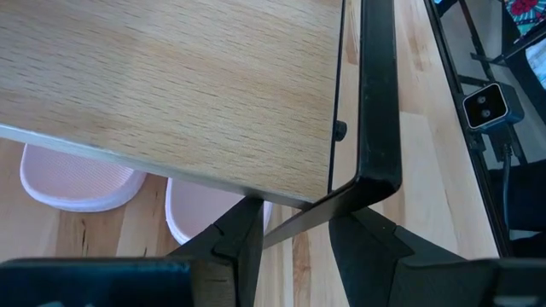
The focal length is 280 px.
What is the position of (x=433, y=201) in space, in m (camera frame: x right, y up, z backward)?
(0.167, -0.048, -0.289)

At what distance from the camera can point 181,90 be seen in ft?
0.297

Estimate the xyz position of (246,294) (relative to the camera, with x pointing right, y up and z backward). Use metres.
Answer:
(-0.007, -0.036, -0.071)

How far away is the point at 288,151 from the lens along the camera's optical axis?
90mm

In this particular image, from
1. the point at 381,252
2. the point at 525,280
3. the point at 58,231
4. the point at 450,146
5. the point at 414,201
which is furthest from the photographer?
the point at 450,146

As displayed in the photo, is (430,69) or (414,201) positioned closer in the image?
(414,201)

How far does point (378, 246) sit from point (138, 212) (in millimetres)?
192

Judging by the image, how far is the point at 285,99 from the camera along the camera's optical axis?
0.096 meters

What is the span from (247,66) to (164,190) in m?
0.156

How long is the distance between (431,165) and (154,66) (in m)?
0.308

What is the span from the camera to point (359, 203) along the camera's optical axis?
0.236ft

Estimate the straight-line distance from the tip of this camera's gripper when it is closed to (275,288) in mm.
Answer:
134

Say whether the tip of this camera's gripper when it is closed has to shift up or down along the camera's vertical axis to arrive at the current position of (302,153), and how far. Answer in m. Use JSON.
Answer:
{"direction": "up", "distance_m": 0.020}

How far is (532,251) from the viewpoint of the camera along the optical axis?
0.976 ft

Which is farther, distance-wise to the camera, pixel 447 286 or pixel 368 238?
pixel 368 238

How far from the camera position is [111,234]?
19.7 cm

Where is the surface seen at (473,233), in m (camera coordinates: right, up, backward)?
(0.209, -0.081, -0.287)

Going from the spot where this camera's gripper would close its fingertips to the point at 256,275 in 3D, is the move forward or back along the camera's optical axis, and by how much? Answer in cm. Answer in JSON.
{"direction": "back", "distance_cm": 2.2}

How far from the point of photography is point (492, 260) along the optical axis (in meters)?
0.037

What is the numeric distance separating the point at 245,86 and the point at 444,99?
0.355 m

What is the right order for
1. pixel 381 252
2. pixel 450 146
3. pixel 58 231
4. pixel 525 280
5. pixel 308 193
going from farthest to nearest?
pixel 450 146 → pixel 58 231 → pixel 308 193 → pixel 381 252 → pixel 525 280

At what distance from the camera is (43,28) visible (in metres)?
0.086

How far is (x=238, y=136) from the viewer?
89mm

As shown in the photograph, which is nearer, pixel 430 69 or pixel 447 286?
pixel 447 286

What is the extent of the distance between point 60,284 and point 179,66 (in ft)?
0.245

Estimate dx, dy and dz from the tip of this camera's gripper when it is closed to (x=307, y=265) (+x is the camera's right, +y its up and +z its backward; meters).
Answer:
(0.017, -0.071, -0.118)
